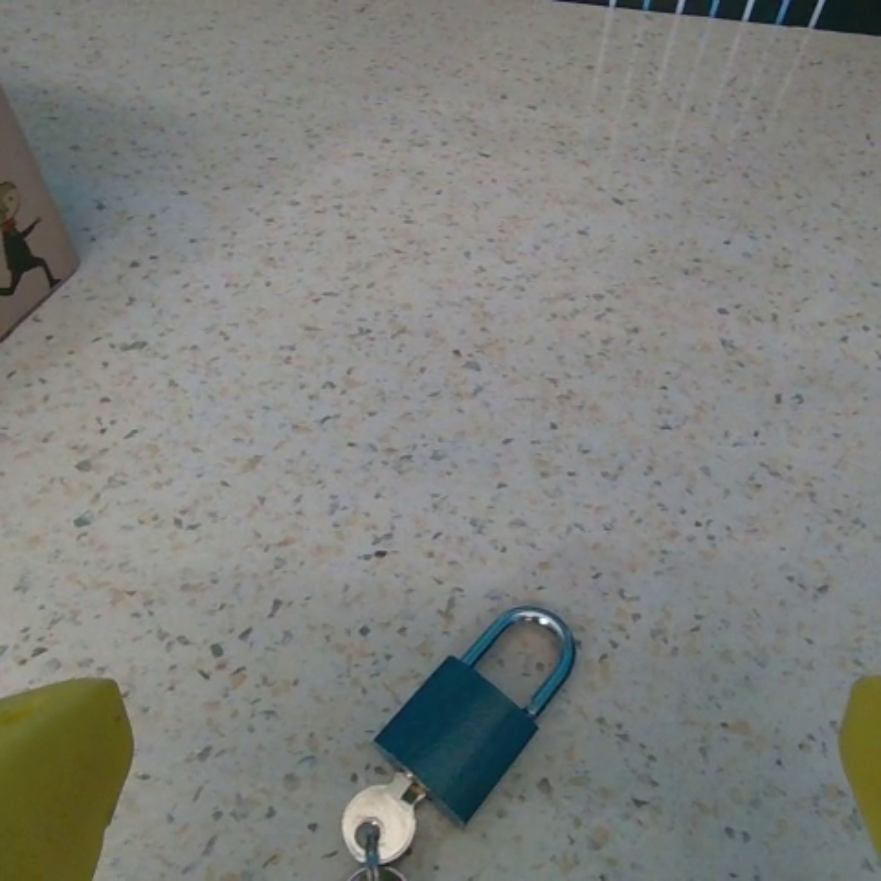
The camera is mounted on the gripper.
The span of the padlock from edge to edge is 2 centimeters.
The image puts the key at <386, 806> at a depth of 14 centimeters.
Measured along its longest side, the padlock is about 5 centimeters.
